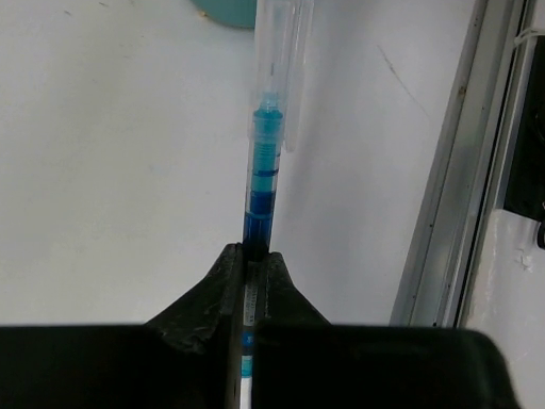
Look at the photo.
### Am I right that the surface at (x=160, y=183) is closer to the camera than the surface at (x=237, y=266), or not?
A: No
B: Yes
A

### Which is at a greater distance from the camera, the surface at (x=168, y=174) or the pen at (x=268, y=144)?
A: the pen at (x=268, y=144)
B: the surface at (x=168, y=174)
B

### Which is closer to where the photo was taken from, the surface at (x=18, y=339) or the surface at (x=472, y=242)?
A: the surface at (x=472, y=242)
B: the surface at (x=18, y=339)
B

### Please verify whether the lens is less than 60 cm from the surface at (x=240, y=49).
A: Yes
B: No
A

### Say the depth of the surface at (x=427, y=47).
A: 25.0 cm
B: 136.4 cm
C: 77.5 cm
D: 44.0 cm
D

